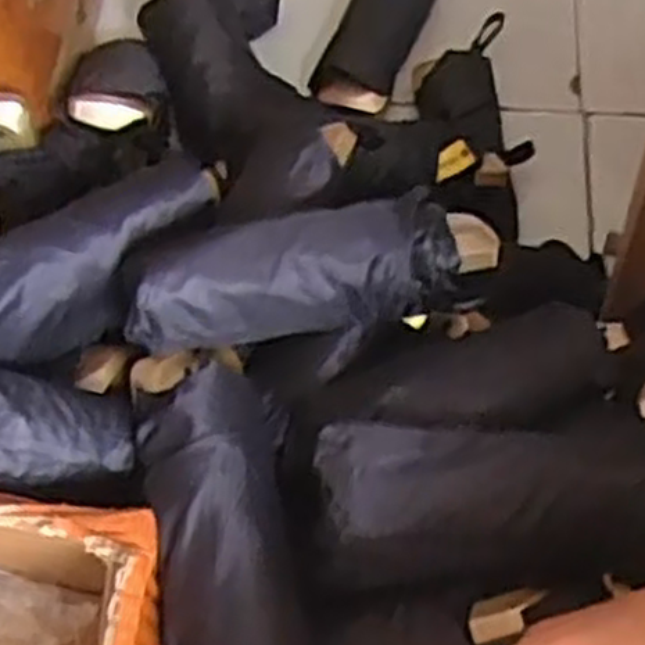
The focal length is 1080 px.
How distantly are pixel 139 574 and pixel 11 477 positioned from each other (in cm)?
7.9

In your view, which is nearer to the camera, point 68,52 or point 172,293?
point 172,293

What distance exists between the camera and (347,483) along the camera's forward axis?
419 mm

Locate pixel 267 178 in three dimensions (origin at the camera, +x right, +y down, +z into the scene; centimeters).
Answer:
(-2.8, -7.3, 56.8)

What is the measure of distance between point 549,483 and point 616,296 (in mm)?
166

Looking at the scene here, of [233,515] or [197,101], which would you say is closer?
[233,515]

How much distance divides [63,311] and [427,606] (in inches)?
8.45

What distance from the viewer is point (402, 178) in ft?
2.240

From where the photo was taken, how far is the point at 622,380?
508 millimetres

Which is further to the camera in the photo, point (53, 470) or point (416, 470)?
point (53, 470)

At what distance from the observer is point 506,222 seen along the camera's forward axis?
707 millimetres

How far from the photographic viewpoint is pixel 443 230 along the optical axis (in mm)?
506

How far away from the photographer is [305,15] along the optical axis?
2.859 feet

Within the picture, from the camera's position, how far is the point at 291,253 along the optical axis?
49.0 cm

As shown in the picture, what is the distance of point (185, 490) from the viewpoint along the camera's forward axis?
1.473ft

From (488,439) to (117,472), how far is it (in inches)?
6.89

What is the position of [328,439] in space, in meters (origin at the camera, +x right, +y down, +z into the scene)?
(0.002, 0.046, 0.424)

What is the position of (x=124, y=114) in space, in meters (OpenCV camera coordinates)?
(-0.121, -0.126, 0.691)

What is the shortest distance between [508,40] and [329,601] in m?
0.549

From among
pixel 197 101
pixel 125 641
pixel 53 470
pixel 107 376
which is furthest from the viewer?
pixel 197 101

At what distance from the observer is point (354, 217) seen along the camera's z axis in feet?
1.658

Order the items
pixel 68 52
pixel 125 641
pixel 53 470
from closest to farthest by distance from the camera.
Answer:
pixel 125 641 < pixel 53 470 < pixel 68 52

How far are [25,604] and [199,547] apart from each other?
177 mm
